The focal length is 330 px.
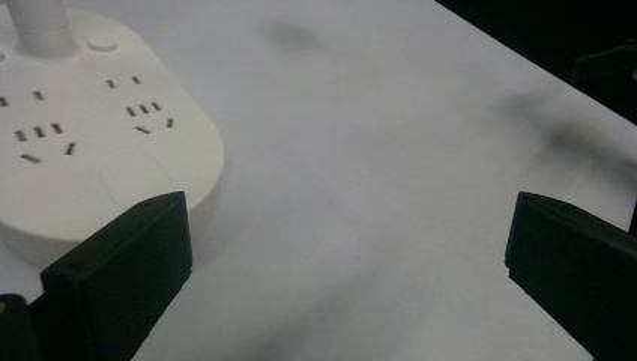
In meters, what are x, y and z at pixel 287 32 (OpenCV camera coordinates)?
(-0.032, -0.153, 0.336)

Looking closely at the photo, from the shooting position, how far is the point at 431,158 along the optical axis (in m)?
0.270

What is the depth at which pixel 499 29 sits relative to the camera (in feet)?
2.493

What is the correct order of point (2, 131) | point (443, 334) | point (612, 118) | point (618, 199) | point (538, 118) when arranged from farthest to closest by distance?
point (612, 118), point (538, 118), point (618, 199), point (443, 334), point (2, 131)

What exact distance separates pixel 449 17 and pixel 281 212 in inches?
19.79

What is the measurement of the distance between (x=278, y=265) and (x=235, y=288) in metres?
0.025

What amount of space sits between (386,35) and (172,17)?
24.9 cm

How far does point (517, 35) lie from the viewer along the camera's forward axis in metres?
0.738

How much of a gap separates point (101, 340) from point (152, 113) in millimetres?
135

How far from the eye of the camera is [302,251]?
0.178 m

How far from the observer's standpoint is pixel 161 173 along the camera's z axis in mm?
146

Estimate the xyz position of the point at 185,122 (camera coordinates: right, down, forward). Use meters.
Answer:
(-0.070, -0.030, 0.170)

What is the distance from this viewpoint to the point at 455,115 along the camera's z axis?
1.081 feet

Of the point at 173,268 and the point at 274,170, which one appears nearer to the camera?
the point at 173,268

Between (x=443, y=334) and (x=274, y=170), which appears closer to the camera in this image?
(x=443, y=334)

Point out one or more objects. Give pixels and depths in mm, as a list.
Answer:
- lamp stem (41, 26): 156 mm

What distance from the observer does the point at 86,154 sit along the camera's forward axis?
0.140 metres

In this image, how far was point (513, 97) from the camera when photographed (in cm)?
40.2
